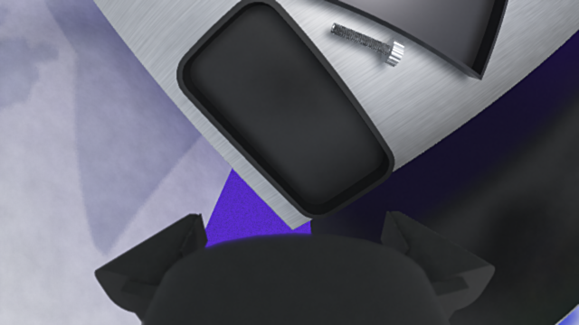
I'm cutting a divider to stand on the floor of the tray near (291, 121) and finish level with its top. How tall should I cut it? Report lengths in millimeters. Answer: about 18 mm
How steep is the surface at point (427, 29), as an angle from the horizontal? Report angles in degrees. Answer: about 0°
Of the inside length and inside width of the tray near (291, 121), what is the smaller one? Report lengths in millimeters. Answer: about 98 mm
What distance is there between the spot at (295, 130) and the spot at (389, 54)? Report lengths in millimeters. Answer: about 108 mm
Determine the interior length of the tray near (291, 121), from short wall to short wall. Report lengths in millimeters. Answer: about 195 mm
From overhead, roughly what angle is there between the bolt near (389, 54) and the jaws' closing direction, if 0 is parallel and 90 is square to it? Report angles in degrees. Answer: about 19°
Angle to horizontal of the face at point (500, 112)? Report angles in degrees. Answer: about 90°
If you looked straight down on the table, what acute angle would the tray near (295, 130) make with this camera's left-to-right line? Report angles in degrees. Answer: about 50°
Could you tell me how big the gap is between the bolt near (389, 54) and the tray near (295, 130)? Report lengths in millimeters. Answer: about 17 mm
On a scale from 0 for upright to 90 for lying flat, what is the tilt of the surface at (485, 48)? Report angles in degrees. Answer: about 1°
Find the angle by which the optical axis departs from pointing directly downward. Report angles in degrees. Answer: about 27°
